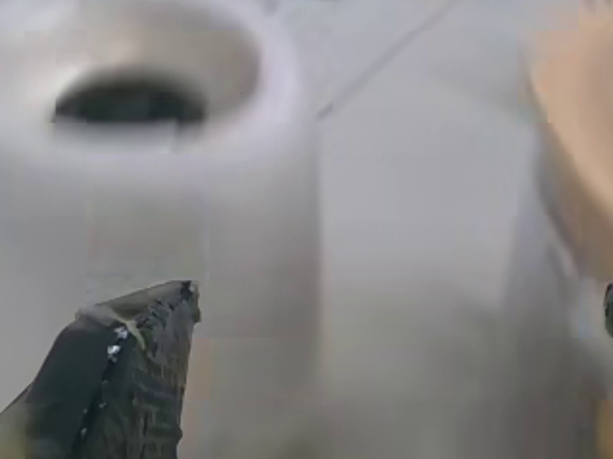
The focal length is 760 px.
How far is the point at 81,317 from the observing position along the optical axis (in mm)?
81

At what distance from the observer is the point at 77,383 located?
0.228 feet

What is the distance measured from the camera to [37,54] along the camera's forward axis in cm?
22.6

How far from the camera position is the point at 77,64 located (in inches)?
9.17

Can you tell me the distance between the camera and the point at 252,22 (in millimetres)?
250

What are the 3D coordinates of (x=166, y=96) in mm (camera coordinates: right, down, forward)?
(-44, -41, 239)

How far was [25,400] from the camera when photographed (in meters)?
0.068

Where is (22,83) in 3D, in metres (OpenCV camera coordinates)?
(-0.080, -0.041, 0.217)

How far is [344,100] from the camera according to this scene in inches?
18.54

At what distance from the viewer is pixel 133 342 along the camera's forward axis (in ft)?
0.252

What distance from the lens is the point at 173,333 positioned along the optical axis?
9.4cm

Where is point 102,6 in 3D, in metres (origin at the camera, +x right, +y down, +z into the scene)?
(-0.063, -0.069, 0.239)
